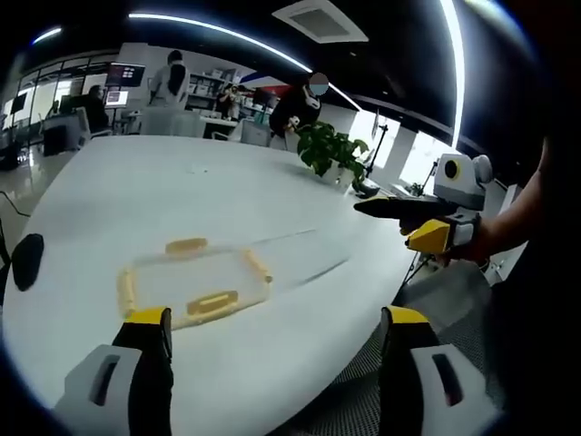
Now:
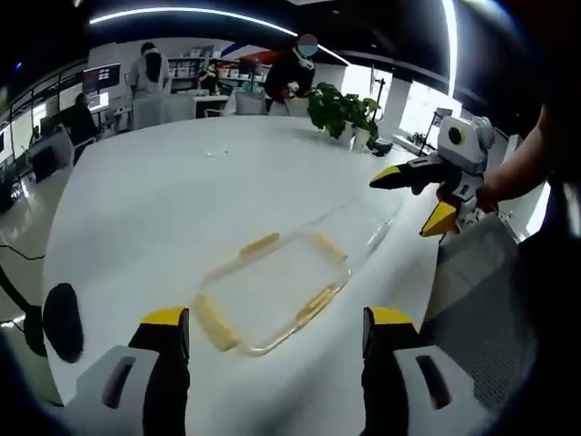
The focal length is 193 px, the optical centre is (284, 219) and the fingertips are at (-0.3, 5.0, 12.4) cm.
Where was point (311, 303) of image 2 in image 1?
[203, 301]
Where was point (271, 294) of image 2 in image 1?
[181, 288]
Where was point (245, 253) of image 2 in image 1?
[172, 250]
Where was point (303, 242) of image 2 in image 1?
[233, 256]
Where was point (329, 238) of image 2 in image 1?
[256, 257]
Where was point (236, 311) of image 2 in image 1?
[146, 290]
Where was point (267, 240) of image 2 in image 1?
[192, 242]
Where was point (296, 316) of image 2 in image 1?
[186, 306]
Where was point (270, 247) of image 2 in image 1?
[199, 252]
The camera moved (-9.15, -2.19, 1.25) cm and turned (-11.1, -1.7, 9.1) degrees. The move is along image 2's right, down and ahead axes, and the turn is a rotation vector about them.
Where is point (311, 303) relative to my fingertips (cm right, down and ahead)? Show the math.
Match in image 1: (203, 301)
Lens distortion: too large to triangulate
Estimated depth ≈ 17.2 cm
Right of the camera ≈ 2.6 cm
Down from the camera ≈ 8.1 cm
Offset = (right, down, depth) − fingertips = (2.6, 8.1, 17.2) − (-0.3, 5.0, 12.4) = (2.9, 3.1, 4.8) cm
Between the fingers? no
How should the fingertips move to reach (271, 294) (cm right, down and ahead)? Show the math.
Match in image 1: (181, 288)
Lens distortion: too large to triangulate
Estimated depth ≈ 20.4 cm
Right of the camera ≈ -1.4 cm
Down from the camera ≈ 8.3 cm
Offset = (right, down, depth) − fingertips = (-1.4, 8.3, 20.4) − (-0.3, 5.0, 12.4) = (-1.1, 3.3, 8.0) cm
Between the fingers? no
